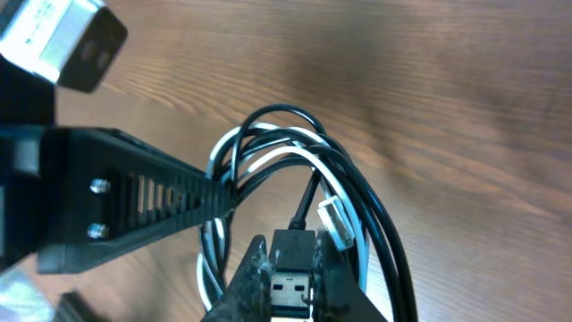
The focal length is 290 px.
**The point at <382, 108> — depth?
(A) 56 cm
(B) 33 cm**
B

**The point at <89, 77> — depth?
(A) 7 cm
(B) 15 cm
(C) 10 cm**
B

**The point at <447, 54> — depth?
(A) 17 cm
(B) 31 cm
(C) 55 cm**
B

**The point at <402, 87> — depth?
(A) 135 cm
(B) 275 cm
(C) 66 cm
(D) 32 cm**
D

**The point at <451, 41> — depth?
(A) 17 cm
(B) 31 cm
(C) 9 cm**
B

**The point at <532, 209> — depth?
(A) 47 cm
(B) 91 cm
(C) 25 cm**
C

